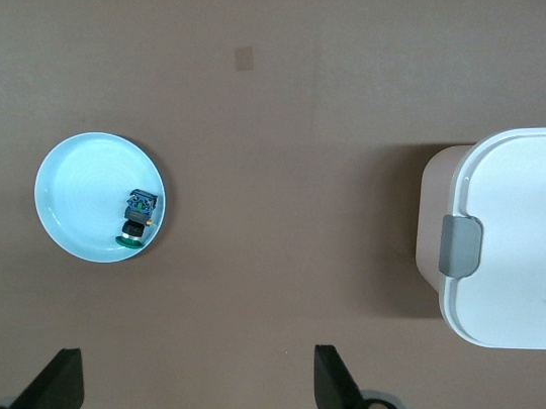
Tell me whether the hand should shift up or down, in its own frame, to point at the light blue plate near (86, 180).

up

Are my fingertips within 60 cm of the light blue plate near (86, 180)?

yes

